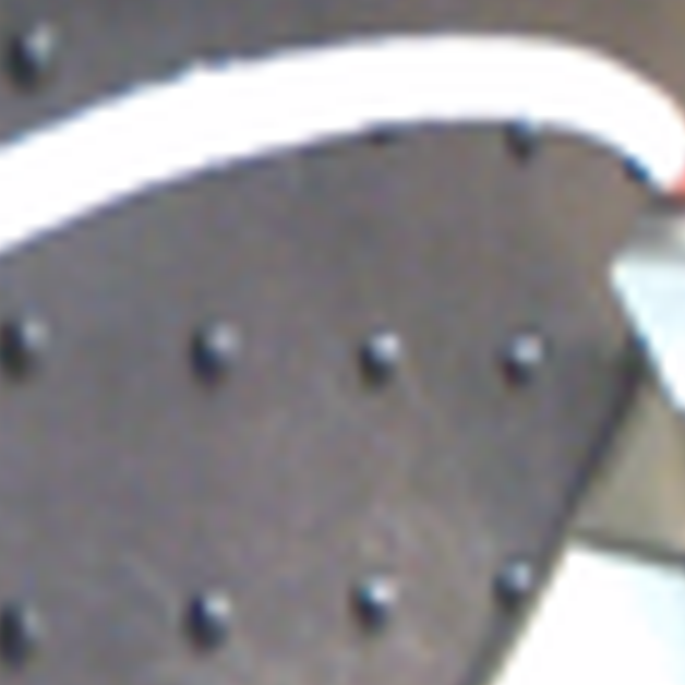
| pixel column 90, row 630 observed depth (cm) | 14 |
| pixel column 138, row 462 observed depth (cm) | 15 |
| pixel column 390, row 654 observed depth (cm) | 17 |
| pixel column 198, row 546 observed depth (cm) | 15 |
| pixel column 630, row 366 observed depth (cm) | 19 |
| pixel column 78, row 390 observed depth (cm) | 14 |
